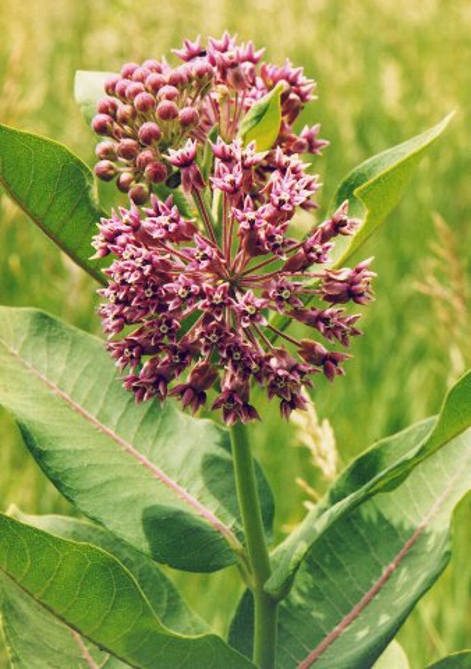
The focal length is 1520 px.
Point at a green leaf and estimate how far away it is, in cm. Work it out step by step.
Pixel: (372, 197)
Endpoints: (269, 336), (448, 116)
Size in the image = sqrt((448 - 269)^2 + (336 - 116)^2) = 284 px
Actual size ≈ 8.2 cm
Distance from the camera = focal length * actual size / size in the image = 1520 * 8.2 / 284 = 43.9 cm
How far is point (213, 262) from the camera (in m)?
0.439
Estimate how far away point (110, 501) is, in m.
0.478
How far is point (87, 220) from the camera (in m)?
0.461
